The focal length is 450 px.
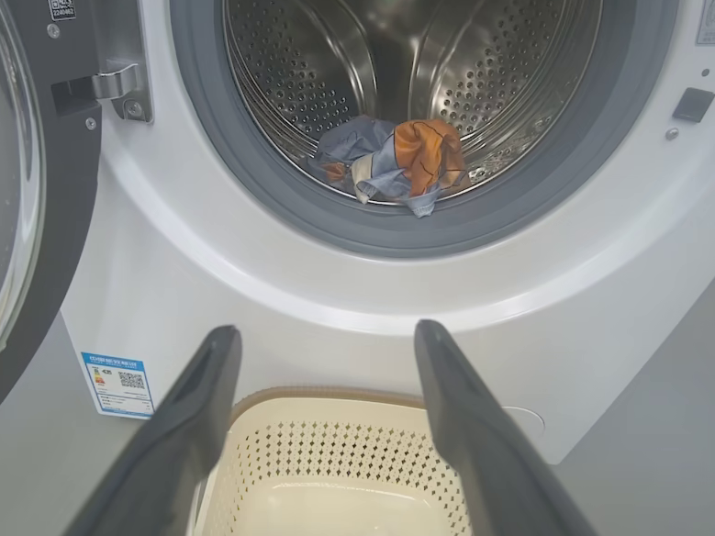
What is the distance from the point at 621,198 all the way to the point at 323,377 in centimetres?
31.3

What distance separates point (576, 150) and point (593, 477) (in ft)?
1.44

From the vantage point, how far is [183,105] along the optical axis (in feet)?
1.00

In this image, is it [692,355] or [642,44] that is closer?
[642,44]

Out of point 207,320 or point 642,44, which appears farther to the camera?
point 207,320

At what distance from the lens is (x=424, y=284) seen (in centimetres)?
40.9

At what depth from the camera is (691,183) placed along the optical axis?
333mm

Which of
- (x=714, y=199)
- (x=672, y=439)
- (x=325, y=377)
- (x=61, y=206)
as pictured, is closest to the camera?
(x=61, y=206)

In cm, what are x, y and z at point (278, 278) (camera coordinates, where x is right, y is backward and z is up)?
(-6.9, -40.1, -1.0)

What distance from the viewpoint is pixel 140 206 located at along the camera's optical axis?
1.110ft

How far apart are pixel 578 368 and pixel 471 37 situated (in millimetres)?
409

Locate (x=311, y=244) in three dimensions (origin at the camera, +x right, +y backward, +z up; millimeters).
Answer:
(-38, -384, 20)

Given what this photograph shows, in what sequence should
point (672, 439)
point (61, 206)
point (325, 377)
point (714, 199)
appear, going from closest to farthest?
point (61, 206), point (714, 199), point (325, 377), point (672, 439)

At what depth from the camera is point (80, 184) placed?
0.885 ft

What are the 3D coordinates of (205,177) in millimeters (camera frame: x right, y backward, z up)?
(-117, -341, 70)

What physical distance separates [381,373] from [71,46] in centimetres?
36.8

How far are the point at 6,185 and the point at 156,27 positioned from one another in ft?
0.49

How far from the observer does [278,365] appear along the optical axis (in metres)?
0.45

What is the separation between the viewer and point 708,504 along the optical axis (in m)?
0.55

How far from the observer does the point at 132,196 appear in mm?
333

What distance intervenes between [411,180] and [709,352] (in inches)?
28.37

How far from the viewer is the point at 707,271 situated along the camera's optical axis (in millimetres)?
374

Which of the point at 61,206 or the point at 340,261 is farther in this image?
the point at 340,261
